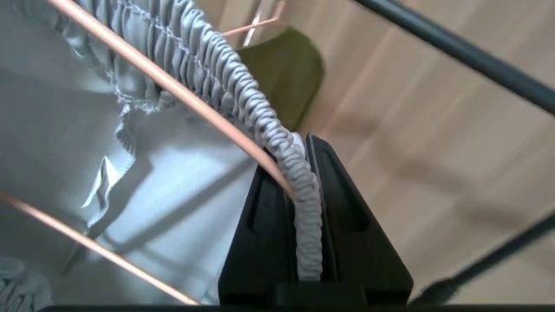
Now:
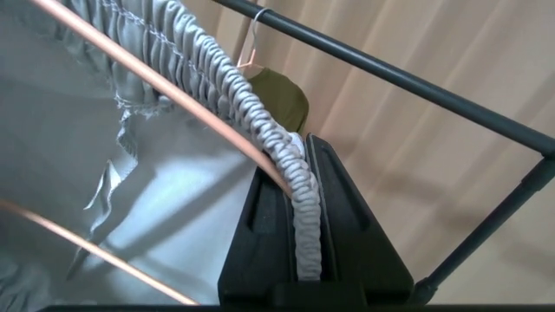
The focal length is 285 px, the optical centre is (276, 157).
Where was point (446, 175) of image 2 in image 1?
[473, 166]
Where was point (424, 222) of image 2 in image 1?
[440, 213]
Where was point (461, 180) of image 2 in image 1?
[490, 173]
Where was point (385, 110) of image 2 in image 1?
[416, 88]
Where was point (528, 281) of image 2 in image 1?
[541, 281]
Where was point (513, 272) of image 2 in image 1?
[527, 271]
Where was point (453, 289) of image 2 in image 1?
hidden
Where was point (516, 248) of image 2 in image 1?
[536, 248]
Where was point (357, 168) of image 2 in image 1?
[375, 150]
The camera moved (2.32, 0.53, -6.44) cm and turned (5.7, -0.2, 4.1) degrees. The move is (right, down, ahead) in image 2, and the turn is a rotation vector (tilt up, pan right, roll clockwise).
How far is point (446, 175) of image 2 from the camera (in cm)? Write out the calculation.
Match in image 1: (473, 166)
Lens distortion: small
Without the rotation = (473, 166) rotated by (-5.7, 0.2, -4.1) degrees = (477, 180)
Disparity in x = 477 - 446 = 31 px
Pixels from centre = 477 - 276 = 201 px
Depth = (focal length * move right - pixels from centre * move ahead) / disparity = (285 * 2.32 - 201 * (-6.44)) / 31 = (661.2 - (-1294.44)) / 31 = 1955.64 / 31 = 63.1 cm
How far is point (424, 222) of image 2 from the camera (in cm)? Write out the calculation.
Match in image 1: (440, 213)
Lens distortion: small
Without the rotation = (440, 213) rotated by (-5.7, 0.2, -4.1) degrees = (450, 231)
Disparity in x = 450 - 424 = 26 px
Pixels from centre = 450 - 276 = 174 px
Depth = (focal length * move right - pixels from centre * move ahead) / disparity = (285 * 2.32 - 174 * (-6.44)) / 26 = (661.2 - (-1120.56)) / 26 = 1781.76 / 26 = 68.5 cm
